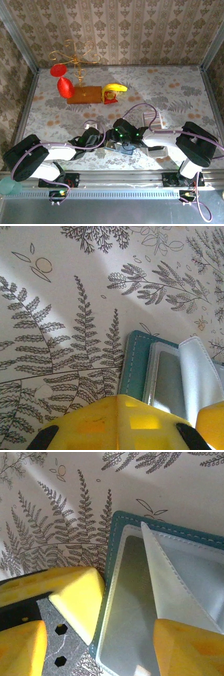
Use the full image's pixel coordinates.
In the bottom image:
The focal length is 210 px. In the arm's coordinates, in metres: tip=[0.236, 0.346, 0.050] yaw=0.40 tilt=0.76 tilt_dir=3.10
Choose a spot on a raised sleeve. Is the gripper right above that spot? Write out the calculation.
Raised sleeve: pixel (164, 578)
Going straight down, the gripper lands at: (136, 607)
Gap right in the image: about 0.020 m
Gap up in the image: about 0.022 m
Image right, in the arm's axes = (cos(yaw), sin(yaw)) = (cos(0.40), sin(0.40)) = (0.921, 0.389)
Image up, in the arm's axes = (-sin(yaw), cos(yaw)) = (-0.389, 0.921)
Move = gap right * image right + gap up * image up = 0.020 * (0.921, 0.389) + 0.022 * (-0.389, 0.921) = (0.010, 0.028) m
New position = tip + move = (0.236, 0.346) + (0.010, 0.028) = (0.246, 0.374) m
Length of the move = sqrt(0.010^2 + 0.028^2) = 0.030 m
Lined up (within 0.02 m)? 0.030 >= 0.02, so no
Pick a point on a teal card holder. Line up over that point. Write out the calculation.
Teal card holder: pixel (113, 539)
Going straight down, the gripper lands at: (136, 607)
Gap right in the image: about -0.015 m
Gap up in the image: about 0.039 m
Image right, in the arm's axes = (cos(yaw), sin(yaw)) = (cos(0.40), sin(0.40)) = (0.921, 0.389)
Image up, in the arm's axes = (-sin(yaw), cos(yaw)) = (-0.389, 0.921)
Move = gap right * image right + gap up * image up = -0.015 * (0.921, 0.389) + 0.039 * (-0.389, 0.921) = (-0.029, 0.030) m
New position = tip + move = (0.236, 0.346) + (-0.029, 0.030) = (0.207, 0.376) m
Length of the move = sqrt((-0.029)^2 + 0.030^2) = 0.042 m
Lined up already (within 0.02 m)? 0.042 >= 0.02, so no
